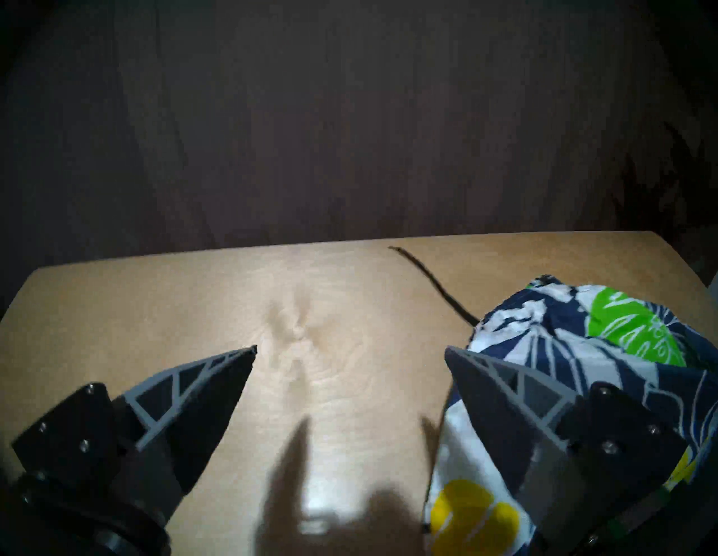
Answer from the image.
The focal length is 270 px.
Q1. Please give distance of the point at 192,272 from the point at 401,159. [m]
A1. About 0.720 m, straight-line.

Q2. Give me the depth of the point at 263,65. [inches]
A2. Somewhere near 24.9 in.

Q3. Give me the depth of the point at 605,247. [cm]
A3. 39.7 cm from the camera.

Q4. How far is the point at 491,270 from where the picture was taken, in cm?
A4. It's 34.8 cm away.

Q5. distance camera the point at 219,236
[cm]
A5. Roughly 94.8 cm from the viewpoint.

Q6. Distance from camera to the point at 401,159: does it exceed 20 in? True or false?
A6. true

